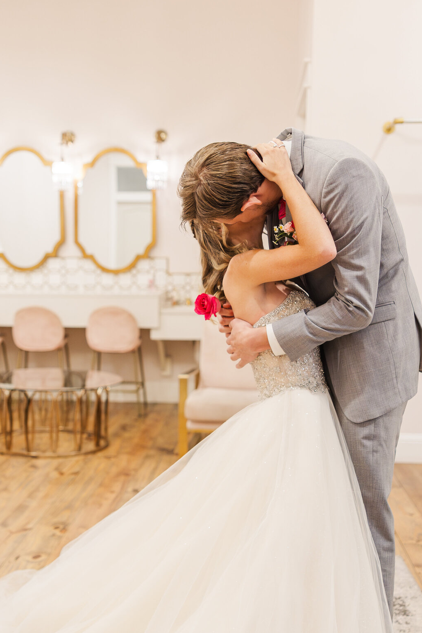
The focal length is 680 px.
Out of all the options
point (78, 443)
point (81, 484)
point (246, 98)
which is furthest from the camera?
point (246, 98)

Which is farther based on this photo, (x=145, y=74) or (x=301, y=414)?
(x=145, y=74)

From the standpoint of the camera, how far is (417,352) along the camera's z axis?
1768 mm

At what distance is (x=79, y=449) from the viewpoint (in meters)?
4.31

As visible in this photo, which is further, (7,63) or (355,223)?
(7,63)

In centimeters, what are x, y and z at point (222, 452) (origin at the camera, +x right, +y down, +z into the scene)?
(3, 33, 164)

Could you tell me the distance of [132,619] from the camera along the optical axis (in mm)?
1499

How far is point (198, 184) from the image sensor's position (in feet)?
5.01

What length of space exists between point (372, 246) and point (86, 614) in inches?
43.9

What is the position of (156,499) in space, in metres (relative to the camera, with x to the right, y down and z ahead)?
(-0.14, 0.47, 1.71)

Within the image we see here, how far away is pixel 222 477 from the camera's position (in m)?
1.61

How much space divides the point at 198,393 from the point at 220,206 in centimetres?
248

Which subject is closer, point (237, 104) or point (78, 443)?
point (78, 443)

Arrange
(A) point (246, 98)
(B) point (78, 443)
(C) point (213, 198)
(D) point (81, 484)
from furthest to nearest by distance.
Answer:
(A) point (246, 98), (B) point (78, 443), (D) point (81, 484), (C) point (213, 198)

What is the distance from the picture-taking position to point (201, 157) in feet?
5.06

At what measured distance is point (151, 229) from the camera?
6180mm

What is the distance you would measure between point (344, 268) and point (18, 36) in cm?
563

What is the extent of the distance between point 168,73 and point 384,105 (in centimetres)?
261

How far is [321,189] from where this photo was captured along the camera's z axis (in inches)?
61.8

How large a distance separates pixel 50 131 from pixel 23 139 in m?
0.26

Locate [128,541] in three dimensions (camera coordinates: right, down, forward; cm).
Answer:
(-21, 57, 168)

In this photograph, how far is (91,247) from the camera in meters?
6.23

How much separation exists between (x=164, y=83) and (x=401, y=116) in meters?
2.68
